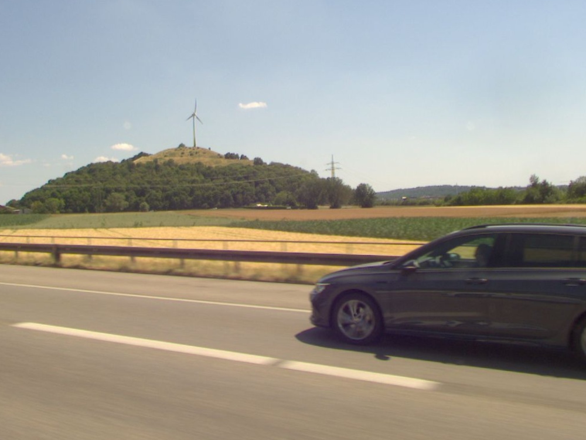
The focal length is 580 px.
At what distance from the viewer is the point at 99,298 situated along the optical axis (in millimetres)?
11119

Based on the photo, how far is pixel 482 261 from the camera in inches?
261

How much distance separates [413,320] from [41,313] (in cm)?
608

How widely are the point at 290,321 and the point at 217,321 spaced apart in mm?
1121

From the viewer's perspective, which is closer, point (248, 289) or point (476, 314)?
point (476, 314)

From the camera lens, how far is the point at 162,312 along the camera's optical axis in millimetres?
9523

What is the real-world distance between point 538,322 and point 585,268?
72 centimetres

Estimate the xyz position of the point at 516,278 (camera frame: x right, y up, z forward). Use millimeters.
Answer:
(2374, -596, 6330)

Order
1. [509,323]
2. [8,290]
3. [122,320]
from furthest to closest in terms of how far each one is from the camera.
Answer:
1. [8,290]
2. [122,320]
3. [509,323]

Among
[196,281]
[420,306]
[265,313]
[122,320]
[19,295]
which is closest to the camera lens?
[420,306]

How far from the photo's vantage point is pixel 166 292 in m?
12.3

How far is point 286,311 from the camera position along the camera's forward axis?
9.82 meters

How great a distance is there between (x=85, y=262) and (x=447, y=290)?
49.2 ft

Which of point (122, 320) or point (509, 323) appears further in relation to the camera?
point (122, 320)

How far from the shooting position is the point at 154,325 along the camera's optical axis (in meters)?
8.37

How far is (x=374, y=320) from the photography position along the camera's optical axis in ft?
23.3

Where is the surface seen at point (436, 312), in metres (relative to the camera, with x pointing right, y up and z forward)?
(1.62, -1.01, 6.68)

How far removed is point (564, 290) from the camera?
608 centimetres

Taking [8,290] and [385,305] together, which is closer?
[385,305]

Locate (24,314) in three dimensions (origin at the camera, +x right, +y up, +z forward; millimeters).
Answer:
(-4363, -1477, 9086)

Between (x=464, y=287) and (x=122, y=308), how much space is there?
5.97m

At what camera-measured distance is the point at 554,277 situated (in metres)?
6.18

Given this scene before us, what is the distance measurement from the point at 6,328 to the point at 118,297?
346 cm
